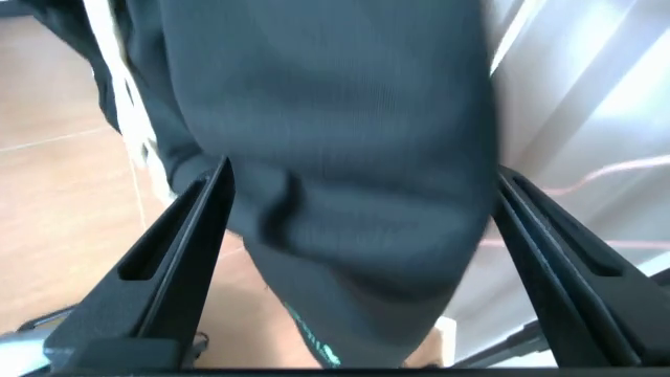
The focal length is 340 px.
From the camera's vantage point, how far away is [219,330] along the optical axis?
111.3 centimetres

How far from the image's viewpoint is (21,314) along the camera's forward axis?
1020 mm

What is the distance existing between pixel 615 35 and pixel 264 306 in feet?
3.760

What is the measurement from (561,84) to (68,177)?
63.97 inches

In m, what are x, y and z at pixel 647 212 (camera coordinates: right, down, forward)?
(0.477, 0.036, 0.500)

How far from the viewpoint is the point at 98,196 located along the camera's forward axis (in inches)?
50.88

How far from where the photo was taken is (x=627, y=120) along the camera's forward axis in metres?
0.490

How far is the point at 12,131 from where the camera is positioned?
4.518ft

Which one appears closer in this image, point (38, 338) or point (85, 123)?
point (38, 338)

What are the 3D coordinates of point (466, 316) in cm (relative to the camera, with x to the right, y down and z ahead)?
(43.0, 41.4, 107.4)

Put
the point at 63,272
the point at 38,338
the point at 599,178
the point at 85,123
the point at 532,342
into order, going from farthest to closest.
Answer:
the point at 85,123
the point at 63,272
the point at 38,338
the point at 599,178
the point at 532,342

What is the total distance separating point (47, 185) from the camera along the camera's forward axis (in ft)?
4.165

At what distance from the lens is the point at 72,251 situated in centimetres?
115.9

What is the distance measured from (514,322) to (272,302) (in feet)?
2.487

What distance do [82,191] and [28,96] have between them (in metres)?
0.627

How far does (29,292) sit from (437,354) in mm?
1353

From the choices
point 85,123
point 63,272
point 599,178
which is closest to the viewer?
point 599,178

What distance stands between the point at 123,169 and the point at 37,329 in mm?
673

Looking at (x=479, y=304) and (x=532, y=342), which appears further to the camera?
(x=479, y=304)

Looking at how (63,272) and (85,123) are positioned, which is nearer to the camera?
(63,272)

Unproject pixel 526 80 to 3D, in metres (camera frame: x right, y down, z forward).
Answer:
(0.367, -0.206, 0.632)

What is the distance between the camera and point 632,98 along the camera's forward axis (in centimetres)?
47.2

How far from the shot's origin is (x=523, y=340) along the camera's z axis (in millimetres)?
412
